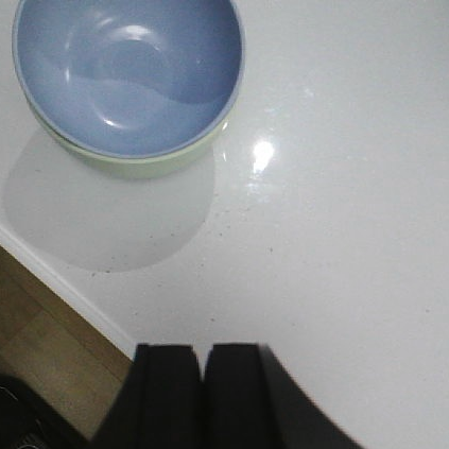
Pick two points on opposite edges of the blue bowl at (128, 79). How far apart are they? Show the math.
Actual size ≈ 12.7 cm
Edge pixels: (19, 80), (240, 80)
Size in the image = 240 − 19 = 221 px
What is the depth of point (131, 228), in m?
0.35
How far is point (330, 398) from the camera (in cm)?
31.2
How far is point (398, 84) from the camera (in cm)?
40.0
